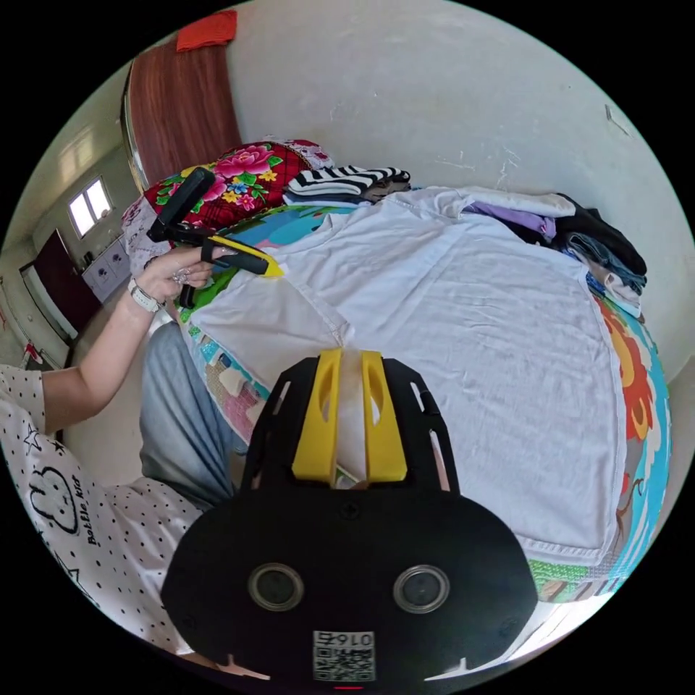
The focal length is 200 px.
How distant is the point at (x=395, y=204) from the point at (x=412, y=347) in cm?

50.2

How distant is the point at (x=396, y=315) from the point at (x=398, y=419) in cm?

20.0

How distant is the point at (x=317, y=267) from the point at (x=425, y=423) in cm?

34.4

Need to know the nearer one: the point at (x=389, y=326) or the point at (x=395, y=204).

point at (x=389, y=326)

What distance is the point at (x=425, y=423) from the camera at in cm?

7.4

